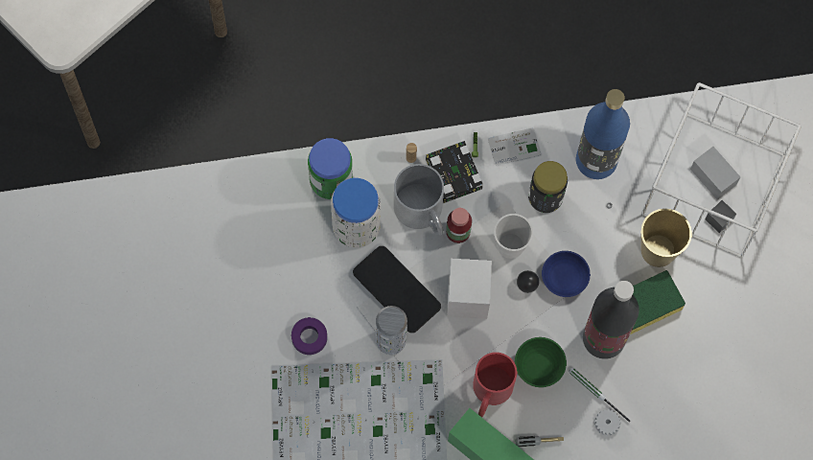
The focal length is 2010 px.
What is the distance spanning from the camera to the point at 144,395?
3.47m

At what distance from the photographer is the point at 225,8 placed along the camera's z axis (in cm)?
451.1

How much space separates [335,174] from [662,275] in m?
0.60

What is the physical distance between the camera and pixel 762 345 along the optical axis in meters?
3.52

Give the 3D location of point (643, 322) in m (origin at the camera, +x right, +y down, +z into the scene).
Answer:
(0.412, 0.161, 3.488)

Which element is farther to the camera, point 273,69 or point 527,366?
point 273,69

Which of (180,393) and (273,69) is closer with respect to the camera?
(180,393)

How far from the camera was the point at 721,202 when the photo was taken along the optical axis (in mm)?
3559

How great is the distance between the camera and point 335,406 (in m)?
3.47

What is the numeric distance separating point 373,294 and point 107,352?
1.553 feet

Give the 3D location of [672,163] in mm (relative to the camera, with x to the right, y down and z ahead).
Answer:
(480, -120, 3619)

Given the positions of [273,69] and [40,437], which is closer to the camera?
[40,437]

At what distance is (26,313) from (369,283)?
23.75 inches

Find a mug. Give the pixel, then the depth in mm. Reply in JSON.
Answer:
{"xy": [494, 379], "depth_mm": 3486}

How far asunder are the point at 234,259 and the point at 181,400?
0.27m

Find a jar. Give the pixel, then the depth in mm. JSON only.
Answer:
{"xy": [356, 213], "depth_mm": 3425}

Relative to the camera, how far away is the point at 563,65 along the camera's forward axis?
4.48 m

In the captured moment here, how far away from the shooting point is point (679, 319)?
138.91 inches

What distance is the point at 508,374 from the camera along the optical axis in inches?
137.21
